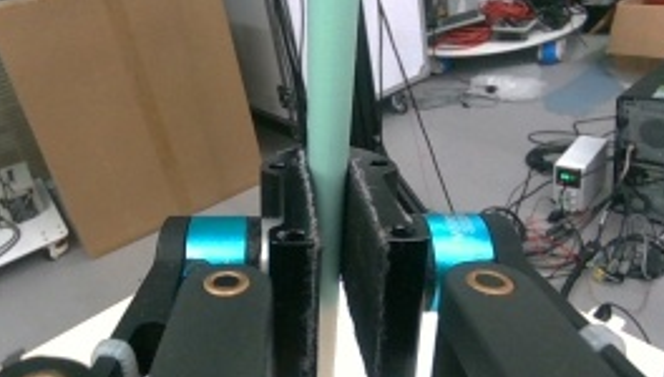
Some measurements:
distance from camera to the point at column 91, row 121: 1.77 m.
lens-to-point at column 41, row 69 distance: 1.64 m.
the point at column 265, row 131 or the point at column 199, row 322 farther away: The point at column 265, row 131.
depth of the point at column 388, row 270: 0.08 m.
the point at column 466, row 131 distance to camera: 2.34 m.
